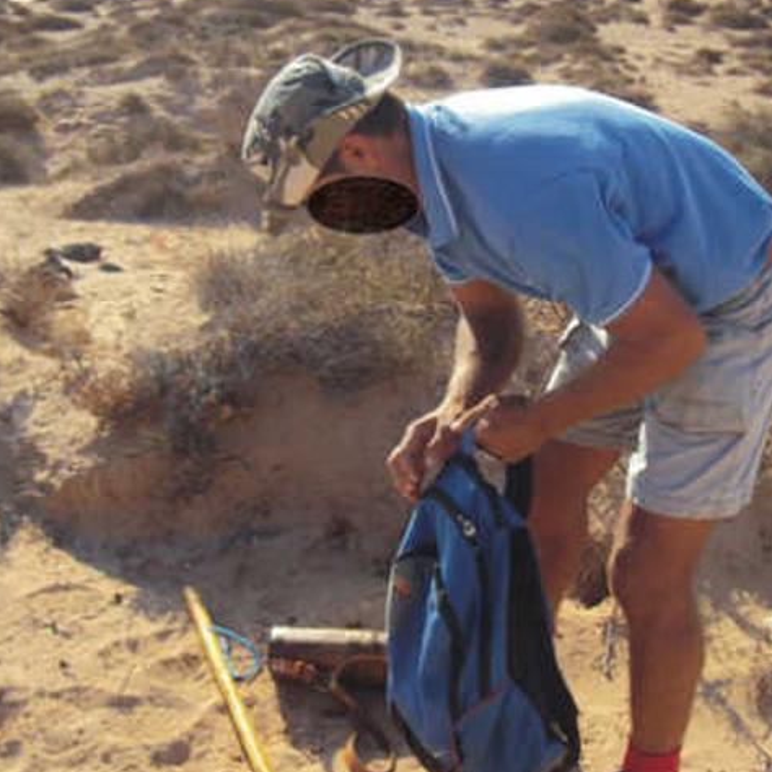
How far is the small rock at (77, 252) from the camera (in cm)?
666.0
